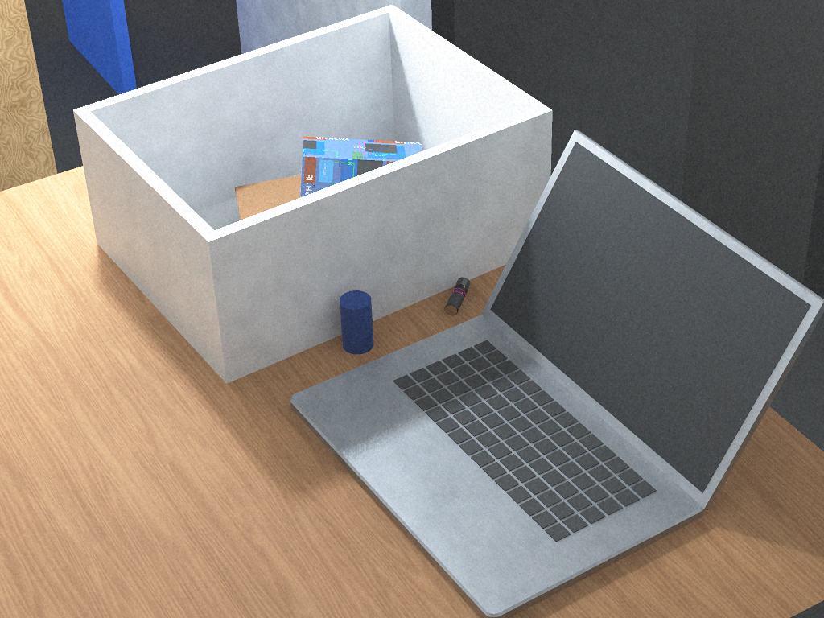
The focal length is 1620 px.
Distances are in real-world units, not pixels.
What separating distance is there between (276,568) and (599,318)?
39.2cm

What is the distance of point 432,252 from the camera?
5.474 ft

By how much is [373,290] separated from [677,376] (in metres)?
0.34

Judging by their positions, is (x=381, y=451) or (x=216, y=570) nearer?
(x=216, y=570)

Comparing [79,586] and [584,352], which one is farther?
[584,352]

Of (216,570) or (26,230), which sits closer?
(216,570)

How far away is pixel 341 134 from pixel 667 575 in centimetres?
74.5

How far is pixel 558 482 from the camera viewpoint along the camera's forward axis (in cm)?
145.1

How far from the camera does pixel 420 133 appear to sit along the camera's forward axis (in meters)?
1.89

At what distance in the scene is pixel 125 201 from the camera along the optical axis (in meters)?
1.66

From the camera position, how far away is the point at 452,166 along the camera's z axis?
1.62m

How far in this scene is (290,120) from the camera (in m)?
1.85

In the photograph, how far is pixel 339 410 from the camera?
1.54 meters

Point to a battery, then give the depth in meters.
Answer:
(457, 296), 1.675 meters

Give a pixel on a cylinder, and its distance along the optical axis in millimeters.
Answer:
[356,322], 1602 millimeters

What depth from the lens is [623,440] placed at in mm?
1494

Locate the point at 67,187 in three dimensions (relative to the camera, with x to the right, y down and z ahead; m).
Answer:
(-0.402, -0.141, 1.891)

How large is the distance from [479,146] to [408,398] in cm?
27.2

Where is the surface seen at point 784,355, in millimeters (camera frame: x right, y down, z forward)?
(318, 39, 1381)
